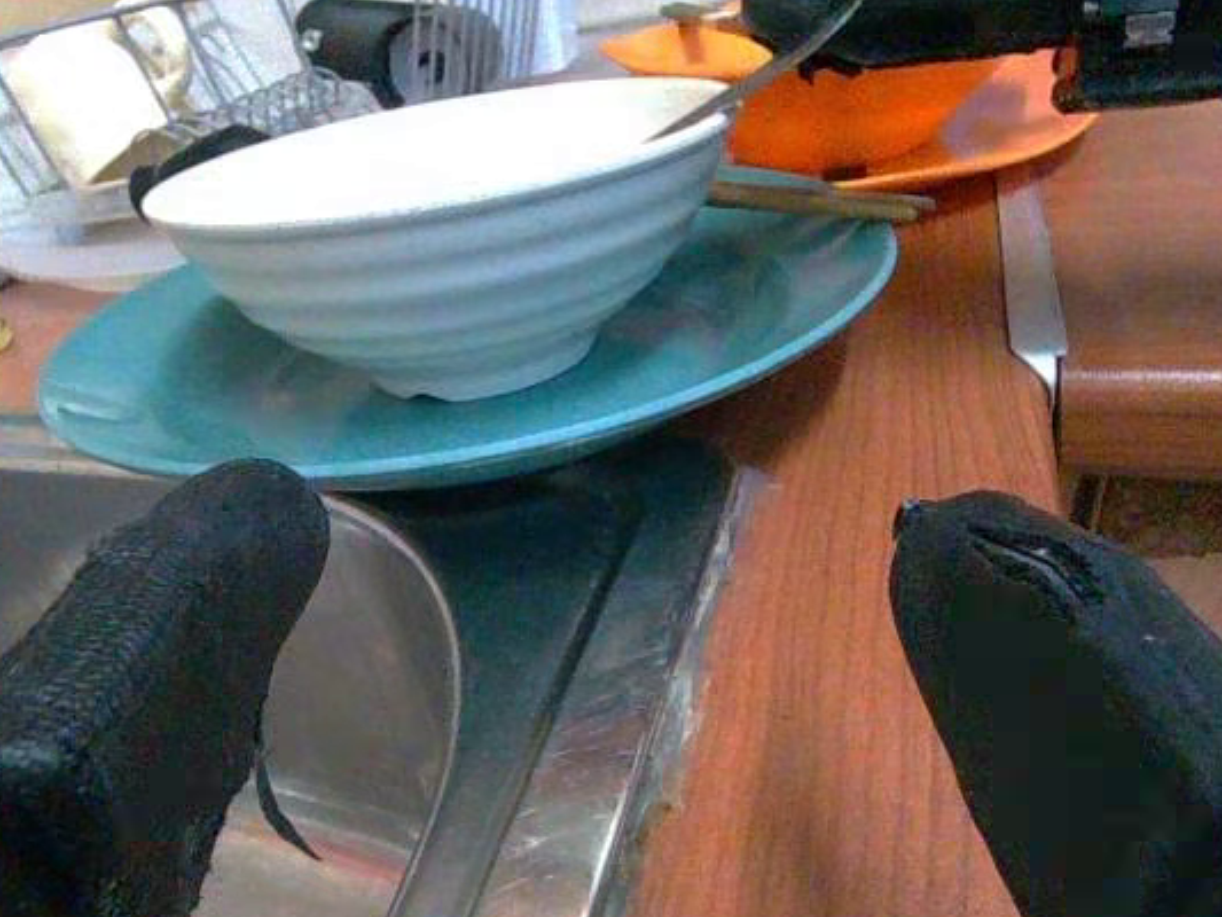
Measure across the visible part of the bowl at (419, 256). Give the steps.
Actual size ~ 11.9 cm
Opposite edges: (216, 290), (700, 210)
Size in the image = sqrt((700 - 216)**2 + (290 - 210)**2) = 491 px
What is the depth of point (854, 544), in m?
0.194
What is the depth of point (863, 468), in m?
0.216
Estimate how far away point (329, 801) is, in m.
0.320
